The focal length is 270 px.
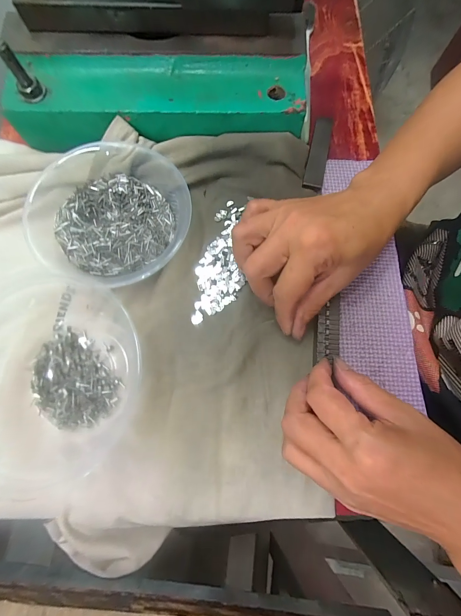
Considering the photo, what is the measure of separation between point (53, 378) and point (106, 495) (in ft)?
0.318

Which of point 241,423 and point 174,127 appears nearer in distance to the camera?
point 241,423

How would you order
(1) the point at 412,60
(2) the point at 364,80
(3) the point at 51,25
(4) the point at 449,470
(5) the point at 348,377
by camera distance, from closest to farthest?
1. (4) the point at 449,470
2. (5) the point at 348,377
3. (3) the point at 51,25
4. (2) the point at 364,80
5. (1) the point at 412,60

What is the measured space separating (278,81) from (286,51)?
2.1 centimetres

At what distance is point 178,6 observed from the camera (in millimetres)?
212

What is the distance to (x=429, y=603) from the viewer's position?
0.627ft

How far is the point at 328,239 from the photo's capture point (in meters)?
0.169

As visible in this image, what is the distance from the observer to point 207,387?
21.4cm

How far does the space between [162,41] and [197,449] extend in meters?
0.332

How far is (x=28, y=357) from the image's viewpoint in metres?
0.229

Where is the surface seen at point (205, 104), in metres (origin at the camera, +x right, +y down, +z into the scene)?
(-0.021, -0.169, 0.226)

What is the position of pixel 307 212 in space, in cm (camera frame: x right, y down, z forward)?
(5.1, -6.3, 18.0)

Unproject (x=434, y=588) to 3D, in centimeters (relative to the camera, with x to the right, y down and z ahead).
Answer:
(15.5, 21.4, 20.7)

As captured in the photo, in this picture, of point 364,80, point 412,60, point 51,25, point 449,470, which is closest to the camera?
point 449,470

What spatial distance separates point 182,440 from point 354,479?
0.393ft

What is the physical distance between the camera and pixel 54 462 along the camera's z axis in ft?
0.678

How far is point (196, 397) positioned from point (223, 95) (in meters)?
0.253

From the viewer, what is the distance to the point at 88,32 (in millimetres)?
230

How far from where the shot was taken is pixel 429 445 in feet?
0.480

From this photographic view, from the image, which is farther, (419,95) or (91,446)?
(419,95)

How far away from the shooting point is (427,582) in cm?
21.3

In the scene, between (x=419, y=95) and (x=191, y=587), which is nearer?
(x=191, y=587)

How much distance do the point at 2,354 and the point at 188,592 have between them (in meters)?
0.241
